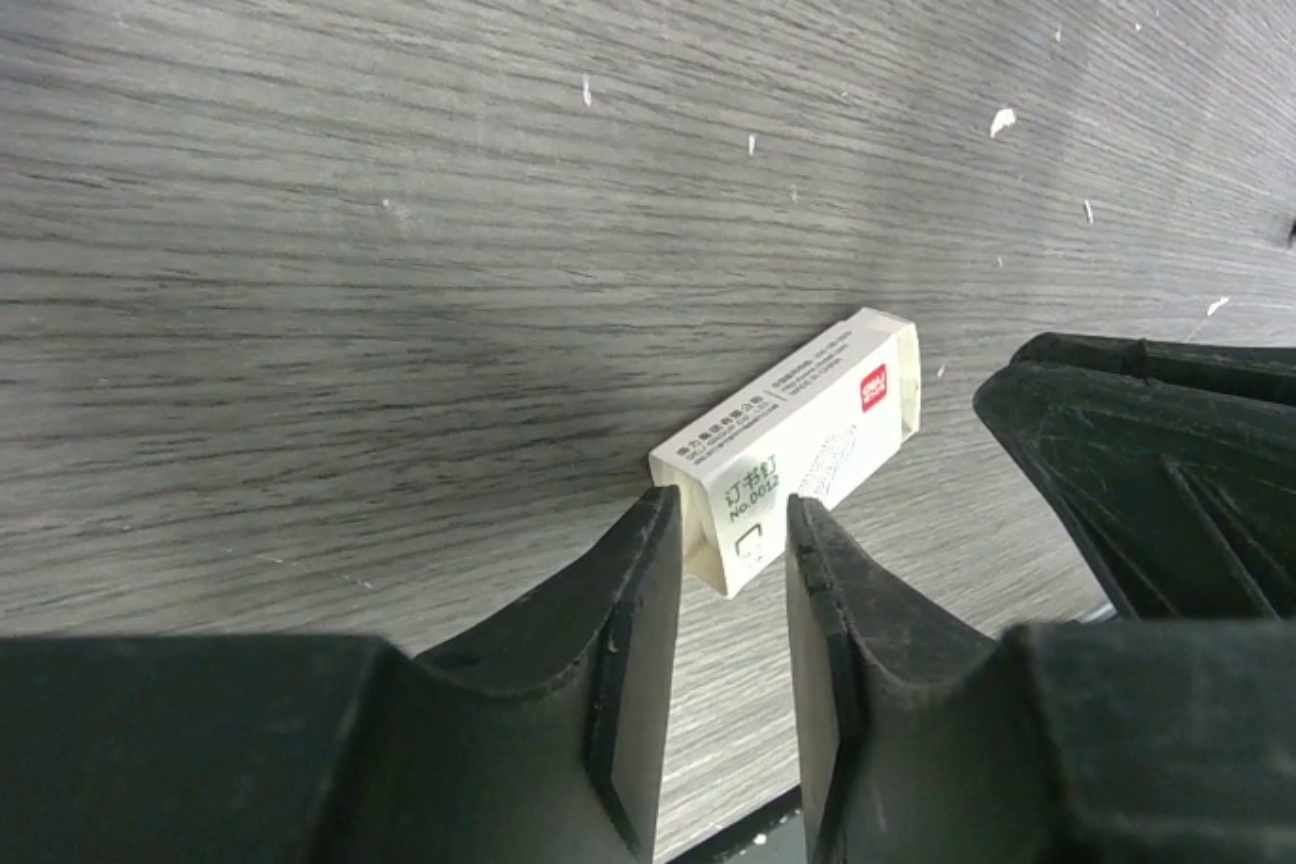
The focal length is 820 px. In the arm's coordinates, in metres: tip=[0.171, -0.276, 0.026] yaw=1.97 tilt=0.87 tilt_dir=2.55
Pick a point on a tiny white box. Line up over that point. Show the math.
Tiny white box: at (812, 425)
Where the gripper would land: (725, 512)
Offset right in the picture: about 0.021 m
Offset up in the picture: about 0.012 m
Picture right, in the arm's axes = (cos(yaw), sin(yaw)) = (cos(1.97), sin(1.97)) = (-0.389, 0.921)
Picture up, in the arm's axes = (-sin(yaw), cos(yaw)) = (-0.921, -0.389)
Move = offset right * picture right + offset up * picture up = 0.021 * (-0.389, 0.921) + 0.012 * (-0.921, -0.389) = (-0.019, 0.015) m
Target = tip + move = (0.171, -0.276) + (-0.019, 0.015) = (0.152, -0.261) m
Distance to move = sqrt((-0.019)^2 + 0.015^2) = 0.024 m
Lined up before moving (within 0.02 m)? 0.024 >= 0.02, so no
